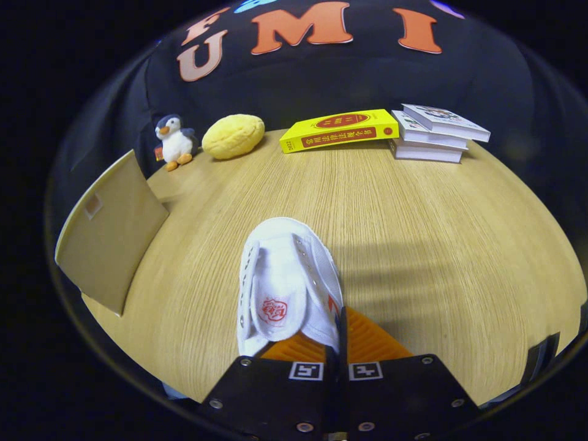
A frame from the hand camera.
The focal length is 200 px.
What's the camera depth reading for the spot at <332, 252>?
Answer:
Estimated at 213 mm.
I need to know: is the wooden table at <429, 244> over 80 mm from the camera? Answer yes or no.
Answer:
Yes.
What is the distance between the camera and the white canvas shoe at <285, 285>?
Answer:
134 mm, roughly.
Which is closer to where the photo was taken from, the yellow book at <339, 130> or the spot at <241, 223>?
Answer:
The spot at <241, 223> is the nearer one.
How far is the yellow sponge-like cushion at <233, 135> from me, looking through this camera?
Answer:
I'd say 436 mm.
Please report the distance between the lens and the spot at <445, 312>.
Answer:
125 mm from the camera.
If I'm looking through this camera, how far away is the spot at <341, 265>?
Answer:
The depth is 197 mm.
